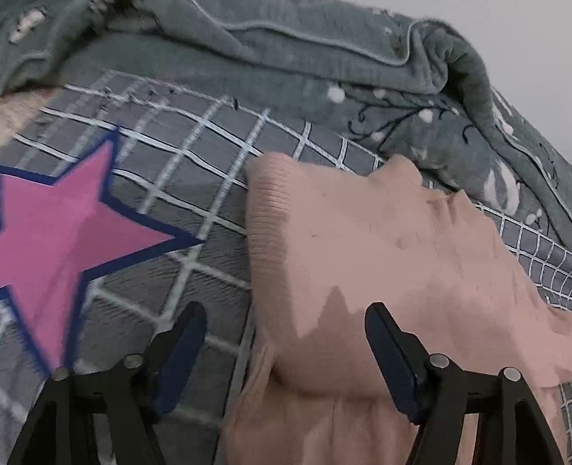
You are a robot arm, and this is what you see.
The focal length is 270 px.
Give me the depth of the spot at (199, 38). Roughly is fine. About 0.23 meters.
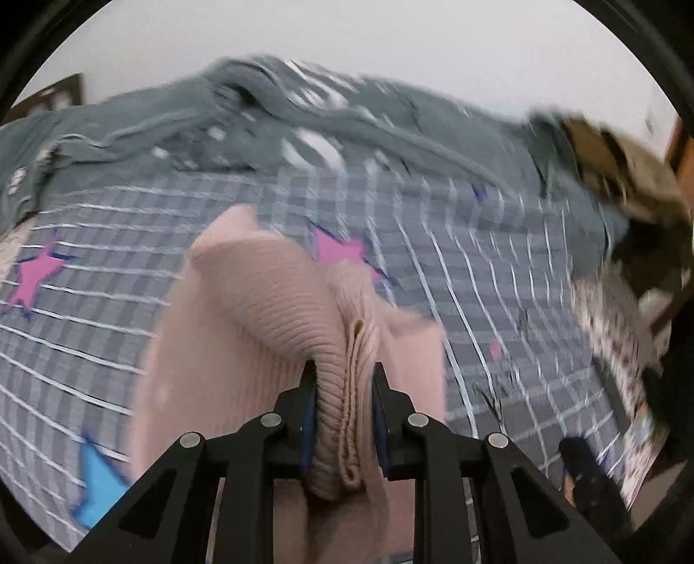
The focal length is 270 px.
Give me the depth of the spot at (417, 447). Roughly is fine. About 0.07 meters.
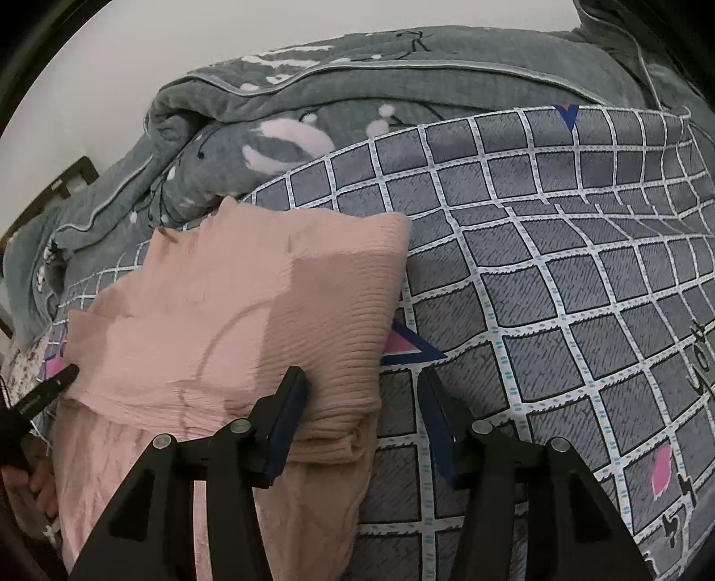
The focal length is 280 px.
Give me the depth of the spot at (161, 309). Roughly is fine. About 0.19 meters.
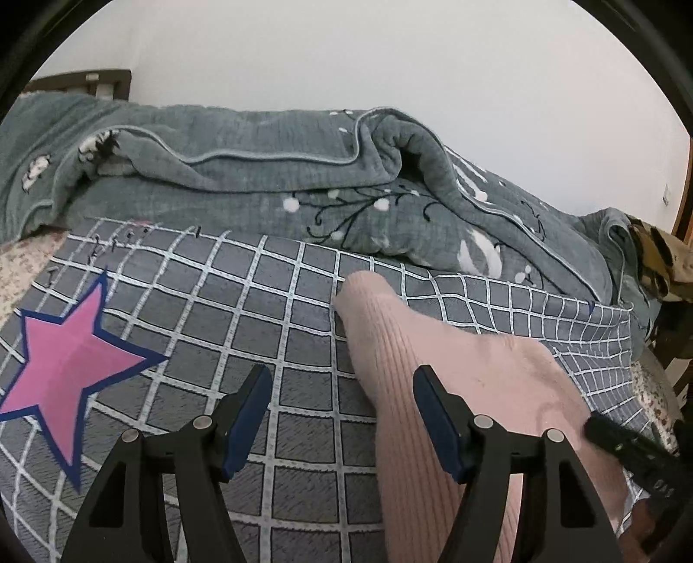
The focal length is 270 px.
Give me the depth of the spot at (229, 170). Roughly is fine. About 0.27 meters.
